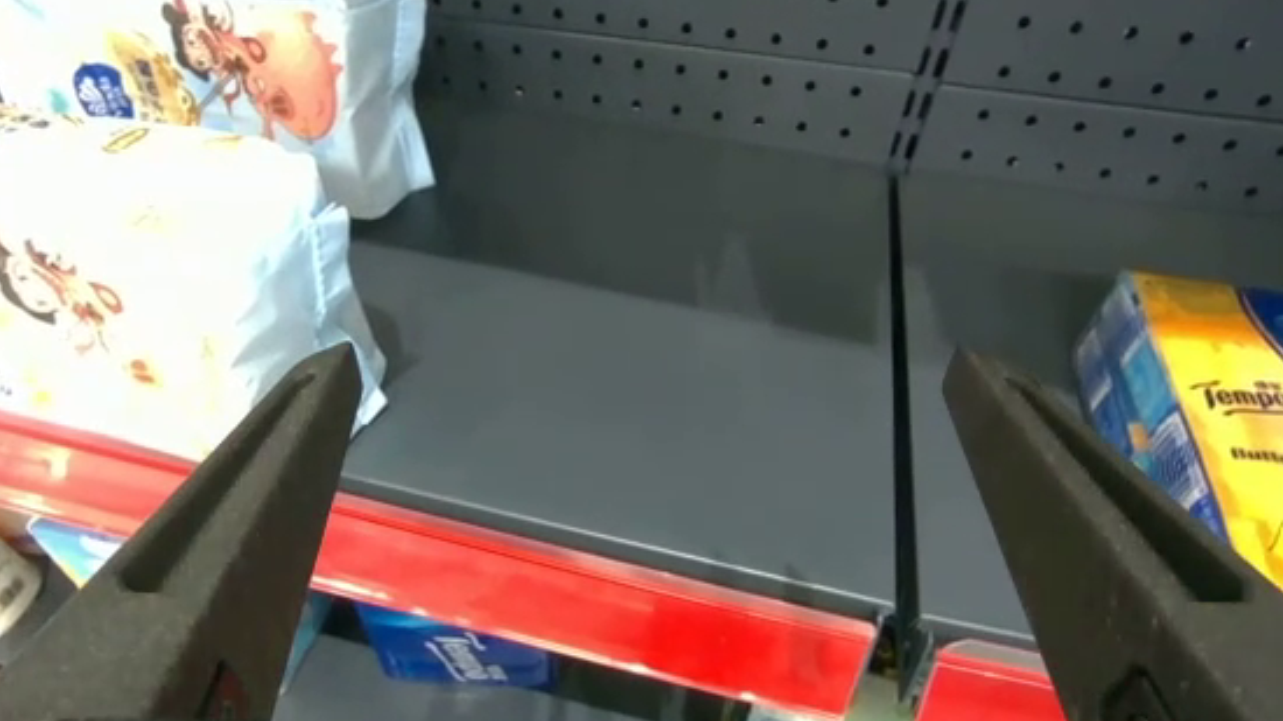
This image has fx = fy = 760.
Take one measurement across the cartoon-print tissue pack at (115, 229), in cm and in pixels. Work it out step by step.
Actual size ≈ 10.8 cm
Endpoints: (78, 426), (136, 123)
Apparent size = √((136 - 78)² + (426 - 123)²) = 309 px
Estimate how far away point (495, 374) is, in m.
0.333
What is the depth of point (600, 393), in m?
0.327
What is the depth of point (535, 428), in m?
0.314
